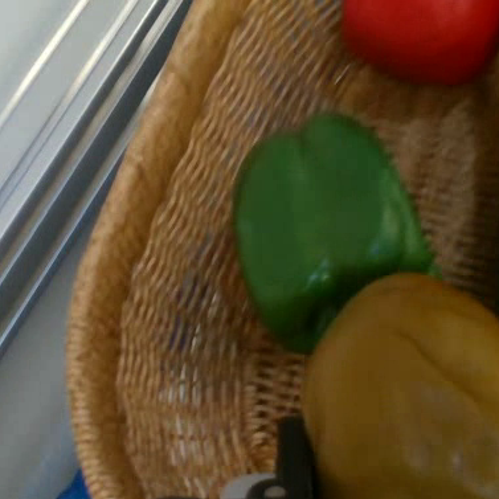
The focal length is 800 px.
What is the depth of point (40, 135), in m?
0.410
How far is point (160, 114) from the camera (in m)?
0.294
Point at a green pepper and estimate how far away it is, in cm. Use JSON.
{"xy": [320, 237], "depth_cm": 27.6}
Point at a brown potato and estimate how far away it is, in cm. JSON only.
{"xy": [432, 424], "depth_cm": 14.9}
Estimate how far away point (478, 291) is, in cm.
32.5
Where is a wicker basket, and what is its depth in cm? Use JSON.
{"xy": [152, 384], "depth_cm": 29.8}
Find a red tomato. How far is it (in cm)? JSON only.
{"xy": [426, 33], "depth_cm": 31.5}
